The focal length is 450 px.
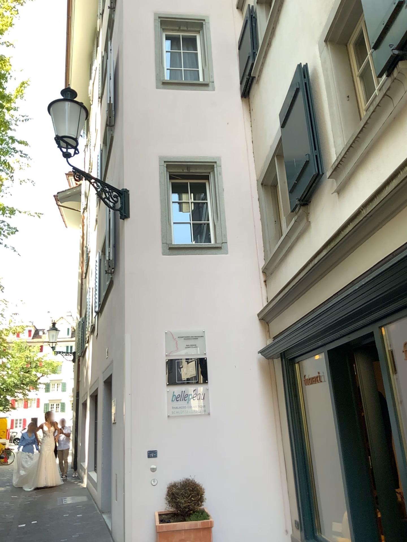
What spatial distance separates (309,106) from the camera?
4020mm

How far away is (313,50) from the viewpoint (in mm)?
4016

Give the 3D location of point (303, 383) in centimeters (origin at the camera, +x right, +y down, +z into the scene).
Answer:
(102, 118, 467)

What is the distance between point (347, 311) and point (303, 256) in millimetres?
1236

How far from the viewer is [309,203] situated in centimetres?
411

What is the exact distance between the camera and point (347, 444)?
382 centimetres

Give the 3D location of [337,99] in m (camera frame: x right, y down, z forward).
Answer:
(1.08, -1.39, 3.69)

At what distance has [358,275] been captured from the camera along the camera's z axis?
291cm

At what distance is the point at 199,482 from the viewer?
464cm

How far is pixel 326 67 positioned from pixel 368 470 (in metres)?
3.41

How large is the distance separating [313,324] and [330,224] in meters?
0.81

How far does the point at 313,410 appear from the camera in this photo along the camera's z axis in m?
4.59

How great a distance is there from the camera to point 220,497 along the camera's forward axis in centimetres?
463

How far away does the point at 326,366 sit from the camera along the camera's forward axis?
13.4 feet

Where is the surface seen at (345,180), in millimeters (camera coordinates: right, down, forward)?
(1043, -662, 3340)
